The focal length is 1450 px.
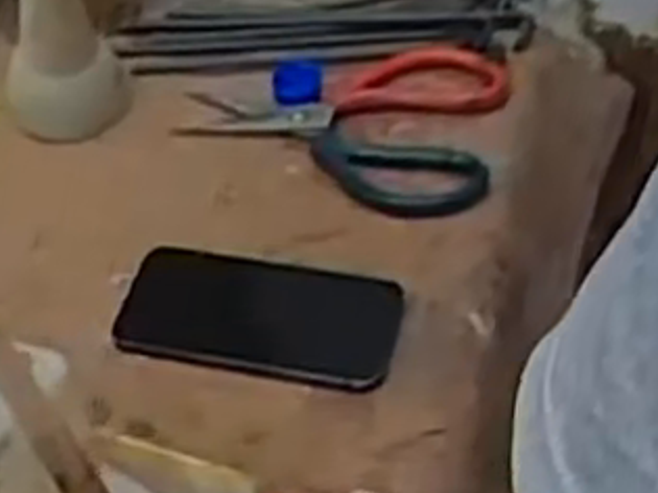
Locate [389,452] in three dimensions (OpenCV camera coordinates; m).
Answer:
(0.030, 0.101, 0.710)

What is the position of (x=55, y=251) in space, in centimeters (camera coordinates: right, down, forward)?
(-15.7, 0.3, 82.4)

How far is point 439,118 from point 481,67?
0.055 metres

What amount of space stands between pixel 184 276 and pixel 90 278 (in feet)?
0.181

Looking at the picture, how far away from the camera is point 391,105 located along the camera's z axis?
2.985 feet

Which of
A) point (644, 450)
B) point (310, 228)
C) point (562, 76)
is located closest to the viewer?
point (644, 450)

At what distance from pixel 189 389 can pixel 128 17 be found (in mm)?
333

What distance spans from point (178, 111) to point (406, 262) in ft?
0.632

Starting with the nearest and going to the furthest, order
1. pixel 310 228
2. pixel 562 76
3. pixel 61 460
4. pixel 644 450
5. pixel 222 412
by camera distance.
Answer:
pixel 644 450, pixel 61 460, pixel 222 412, pixel 310 228, pixel 562 76

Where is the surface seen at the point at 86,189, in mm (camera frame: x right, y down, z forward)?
(-144, -34, 859)

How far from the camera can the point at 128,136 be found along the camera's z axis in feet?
2.940

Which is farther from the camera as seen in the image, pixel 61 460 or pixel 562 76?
pixel 562 76

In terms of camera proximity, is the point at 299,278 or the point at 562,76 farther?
the point at 562,76

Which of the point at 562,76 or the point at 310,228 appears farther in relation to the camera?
the point at 562,76

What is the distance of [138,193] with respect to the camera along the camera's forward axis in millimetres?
860

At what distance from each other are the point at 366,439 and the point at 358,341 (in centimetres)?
6.7

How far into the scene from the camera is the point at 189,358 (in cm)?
76.3

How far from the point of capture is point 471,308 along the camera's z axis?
2.586ft

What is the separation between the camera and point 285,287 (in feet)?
2.610

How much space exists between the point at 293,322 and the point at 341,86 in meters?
0.202

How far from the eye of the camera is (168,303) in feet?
2.568

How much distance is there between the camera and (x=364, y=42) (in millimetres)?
952

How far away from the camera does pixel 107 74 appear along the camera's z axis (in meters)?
0.893
